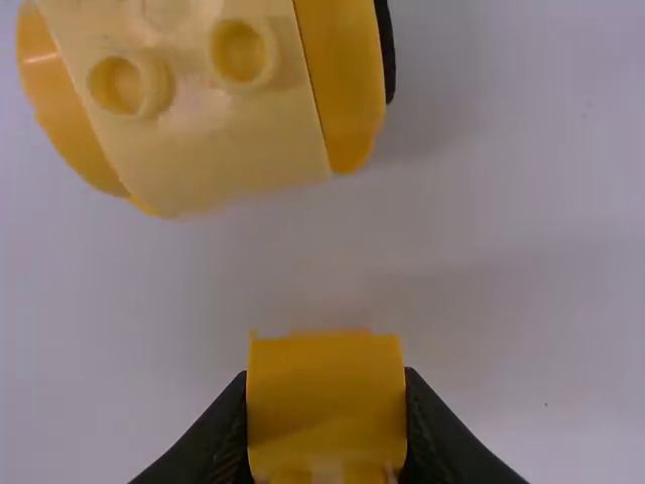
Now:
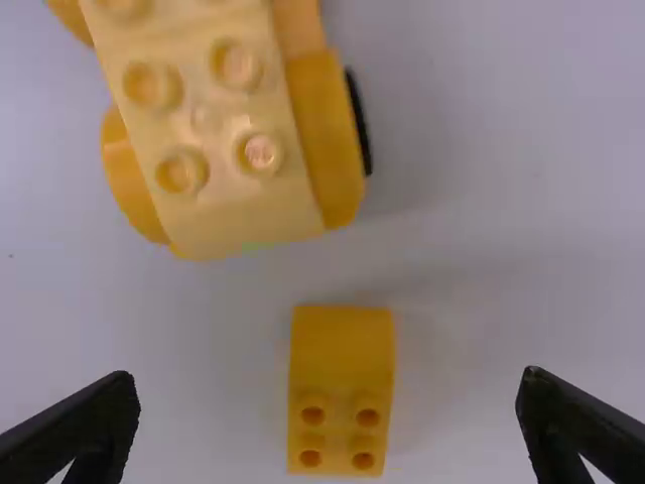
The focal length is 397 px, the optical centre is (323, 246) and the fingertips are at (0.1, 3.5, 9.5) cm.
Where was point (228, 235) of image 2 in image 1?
[205, 174]
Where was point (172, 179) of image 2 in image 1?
[120, 96]
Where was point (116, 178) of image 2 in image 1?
[43, 105]
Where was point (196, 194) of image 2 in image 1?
[156, 116]
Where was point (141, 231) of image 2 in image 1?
[88, 179]
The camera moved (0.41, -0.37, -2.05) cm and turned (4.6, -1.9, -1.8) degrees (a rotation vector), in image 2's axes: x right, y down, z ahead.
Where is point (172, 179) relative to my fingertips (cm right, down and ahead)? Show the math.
In image 1: (120, 96)
Lens distortion: small
With the camera's turn undone = (120, 96) rotated by (-4.6, 1.9, 1.8) degrees = (146, 128)
Disparity in y = 128 − 179 = -51 px
Pixels from centre = 128 − 246 = -118 px
Depth = (focal length × move down − pixels from centre × move ahead) / disparity = (397 × (-0.37) − (-118) × (-2.05)) / (-51) = (-146.89 − 241.9) / (-51) = -388.79 / (-51) = 7.6 cm
Right of the camera = (x − centre x) × depth / focal length = (172 − 323) × 7.6 / 397 = -2.9 cm
Down from the camera = (y − centre y) × depth / focal length = (179 − 246) × 7.6 / 397 = -1.3 cm
Offset = (right, down, depth) − fingertips = (-2.9, -1.3, 7.6) − (0.1, 3.5, 9.5) = (-3.0, -4.8, -1.9) cm
Would closing now pinch that exact spot? no
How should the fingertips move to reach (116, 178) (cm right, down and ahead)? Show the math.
In image 1: (43, 105)
Lens distortion: small
With the camera's turn undone = (43, 105) rotated by (-4.6, 1.9, 1.8) degrees = (73, 135)
Disparity in x = 73 − 116 = -43 px
Pixels from centre = 73 − 323 = -250 px
Depth = (focal length × move right − pixels from centre × move ahead) / disparity = (397 × 0.41 − (-250) × (-2.05)) / (-43) = (162.77 − 512.5) / (-43) = -349.73 / (-43) = 8.1 cm
Right of the camera = (x − centre x) × depth / focal length = (116 − 323) × 8.1 / 397 = -4.2 cm
Down from the camera = (y − centre y) × depth / focal length = (178 − 246) × 8.1 / 397 = -1.4 cm
Offset = (right, down, depth) − fingertips = (-4.2, -1.4, 8.1) − (0.1, 3.5, 9.5) = (-4.3, -4.9, -1.4) cm
Would closing now pinch that exact spot? no
